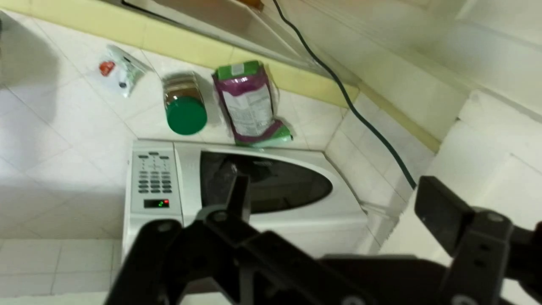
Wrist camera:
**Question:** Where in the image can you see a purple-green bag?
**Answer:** [247, 106]

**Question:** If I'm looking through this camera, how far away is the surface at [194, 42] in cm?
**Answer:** I'd say 57.3 centimetres.

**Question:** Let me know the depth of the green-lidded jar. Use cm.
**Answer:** Around 51.8 centimetres.

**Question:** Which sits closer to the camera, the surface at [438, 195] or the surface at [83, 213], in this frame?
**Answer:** It's the surface at [438, 195].

